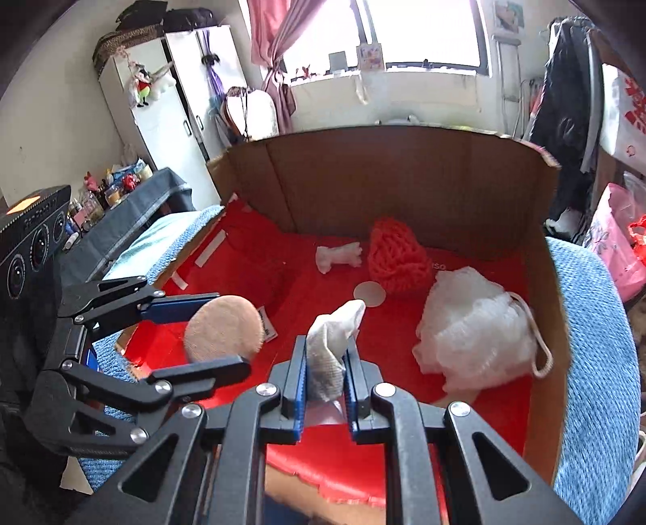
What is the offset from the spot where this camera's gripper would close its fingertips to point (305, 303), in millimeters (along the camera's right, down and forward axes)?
(-19, -13, 118)

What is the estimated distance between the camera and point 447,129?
0.157 m

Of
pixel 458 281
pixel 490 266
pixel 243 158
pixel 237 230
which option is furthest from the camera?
pixel 237 230

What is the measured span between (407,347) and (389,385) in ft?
0.403

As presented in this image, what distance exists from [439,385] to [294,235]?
10.04 inches

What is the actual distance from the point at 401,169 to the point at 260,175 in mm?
170

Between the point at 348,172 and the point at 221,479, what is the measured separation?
0.251 metres

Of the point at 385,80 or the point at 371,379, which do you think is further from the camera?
the point at 385,80

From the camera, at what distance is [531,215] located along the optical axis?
15.9 centimetres

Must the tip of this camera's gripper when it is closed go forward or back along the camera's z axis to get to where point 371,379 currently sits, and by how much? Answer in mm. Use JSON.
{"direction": "back", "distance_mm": 42}

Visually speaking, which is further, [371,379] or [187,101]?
[187,101]

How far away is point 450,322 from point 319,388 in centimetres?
9.8

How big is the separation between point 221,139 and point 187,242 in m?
1.641

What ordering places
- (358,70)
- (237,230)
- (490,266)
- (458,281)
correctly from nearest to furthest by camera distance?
(458,281) < (490,266) < (237,230) < (358,70)

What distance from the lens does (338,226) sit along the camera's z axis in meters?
0.293

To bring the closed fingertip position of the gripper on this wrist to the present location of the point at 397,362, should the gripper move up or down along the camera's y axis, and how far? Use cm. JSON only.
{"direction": "down", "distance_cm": 3.0}

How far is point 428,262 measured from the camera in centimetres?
20.1

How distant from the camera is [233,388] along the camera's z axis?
19.7 cm

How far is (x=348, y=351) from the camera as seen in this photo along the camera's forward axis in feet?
0.334

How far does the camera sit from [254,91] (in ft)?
4.647

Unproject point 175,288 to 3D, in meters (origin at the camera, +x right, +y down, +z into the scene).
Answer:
(-0.172, 0.009, 0.250)

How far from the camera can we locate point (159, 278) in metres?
0.230

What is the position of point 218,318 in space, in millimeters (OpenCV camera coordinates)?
(-63, 22, 138)

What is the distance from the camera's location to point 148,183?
102.1 cm

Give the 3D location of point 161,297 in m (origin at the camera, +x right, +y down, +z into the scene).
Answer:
(-0.109, 0.011, 0.140)

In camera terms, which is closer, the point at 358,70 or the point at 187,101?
the point at 187,101

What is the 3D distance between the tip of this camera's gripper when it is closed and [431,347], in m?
0.078
